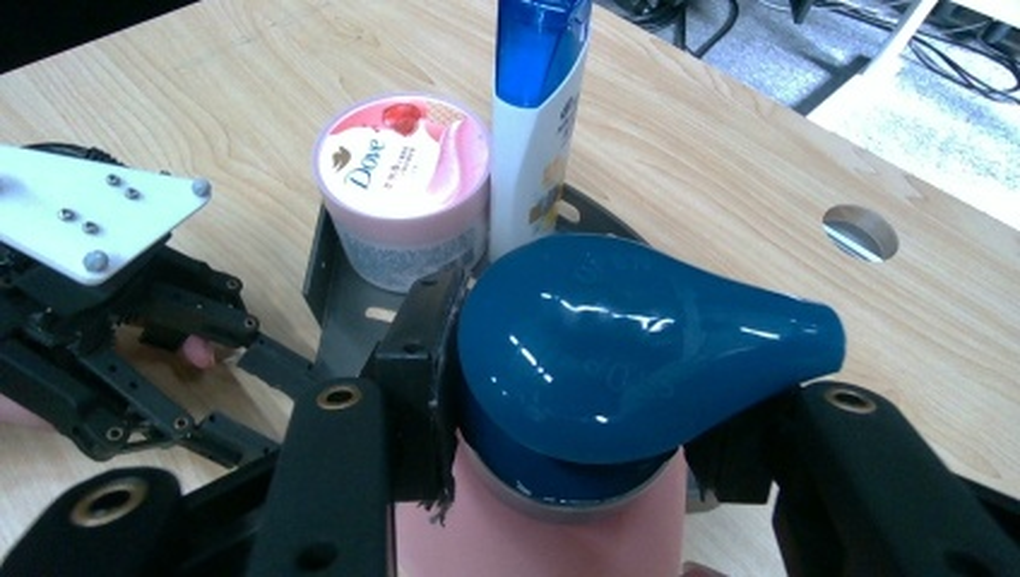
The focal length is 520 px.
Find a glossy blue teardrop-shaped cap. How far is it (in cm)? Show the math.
Position in the image: (624, 347)
Endpoints: (465, 307), (753, 403)
Size in the image = sqrt((753 - 465)^2 + (403 - 307)^2) = 304 px
Actual size: about 4.2 cm
Depth = focal length * actual size / size in the image = 520 * 4.2 / 304 = 7.2 cm
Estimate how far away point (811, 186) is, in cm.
38.0
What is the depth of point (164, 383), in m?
0.276
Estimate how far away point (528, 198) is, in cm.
25.3
